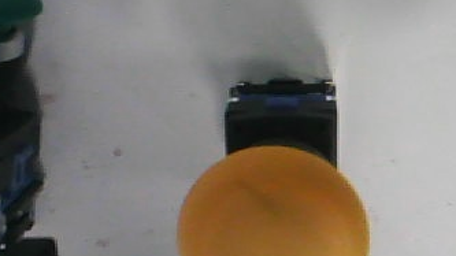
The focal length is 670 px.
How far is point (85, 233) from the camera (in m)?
0.222
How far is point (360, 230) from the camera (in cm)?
13.2
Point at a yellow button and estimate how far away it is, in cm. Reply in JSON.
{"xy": [274, 233], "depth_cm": 13.0}
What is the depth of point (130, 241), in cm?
22.2
